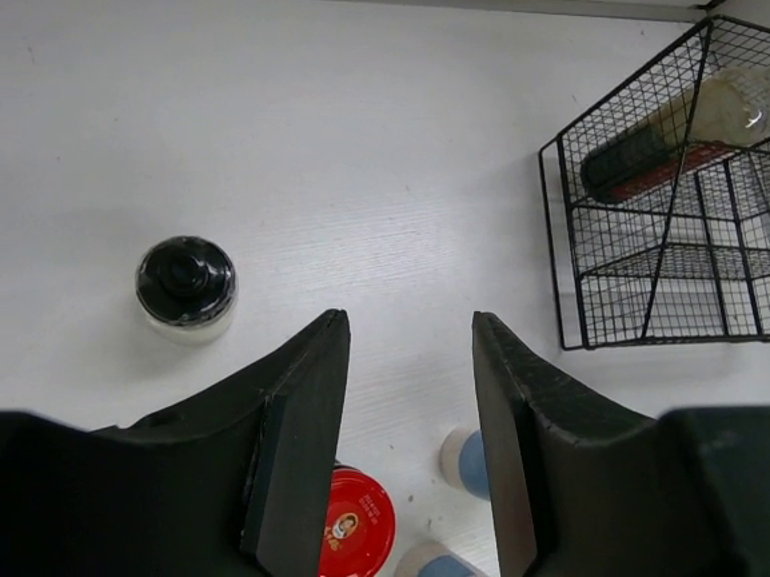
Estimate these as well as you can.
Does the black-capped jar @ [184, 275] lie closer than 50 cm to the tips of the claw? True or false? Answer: True.
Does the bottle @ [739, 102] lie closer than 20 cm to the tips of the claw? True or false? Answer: False.
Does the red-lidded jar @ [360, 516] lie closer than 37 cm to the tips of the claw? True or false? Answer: True.
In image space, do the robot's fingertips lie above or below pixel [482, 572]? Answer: Above.
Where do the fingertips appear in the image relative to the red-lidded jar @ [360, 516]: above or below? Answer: Above.
